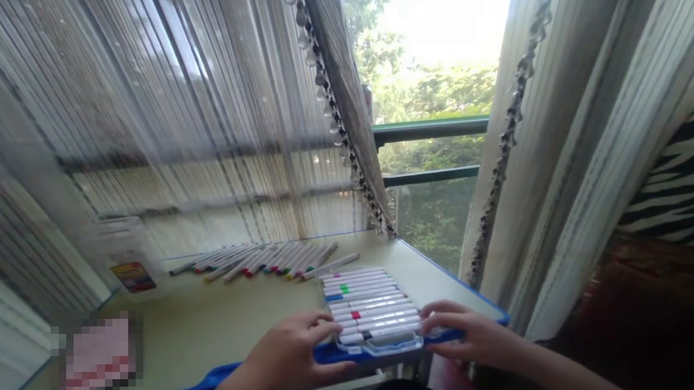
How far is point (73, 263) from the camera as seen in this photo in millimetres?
403

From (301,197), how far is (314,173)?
7.7cm

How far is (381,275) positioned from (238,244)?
38.4 cm

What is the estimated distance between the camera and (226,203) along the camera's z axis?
0.564m

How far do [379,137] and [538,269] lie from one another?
22.88 inches

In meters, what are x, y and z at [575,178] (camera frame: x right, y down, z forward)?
(0.457, -0.036, 0.581)

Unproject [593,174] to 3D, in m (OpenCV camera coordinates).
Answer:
(0.536, -0.051, 0.638)

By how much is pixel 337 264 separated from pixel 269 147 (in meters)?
0.344

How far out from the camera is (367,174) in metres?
0.571

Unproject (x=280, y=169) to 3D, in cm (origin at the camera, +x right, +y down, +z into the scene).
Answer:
(-14.4, -6.9, 58.0)

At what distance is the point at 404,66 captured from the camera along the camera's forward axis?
24.010 ft

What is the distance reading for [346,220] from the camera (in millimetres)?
695

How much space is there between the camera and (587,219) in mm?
670

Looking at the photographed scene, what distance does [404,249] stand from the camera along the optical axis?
23.44 inches

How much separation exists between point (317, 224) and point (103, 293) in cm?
48.2

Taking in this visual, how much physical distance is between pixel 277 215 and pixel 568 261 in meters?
0.777

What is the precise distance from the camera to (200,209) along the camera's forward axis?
0.550 m

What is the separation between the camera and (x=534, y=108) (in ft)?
1.952

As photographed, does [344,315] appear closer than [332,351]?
No
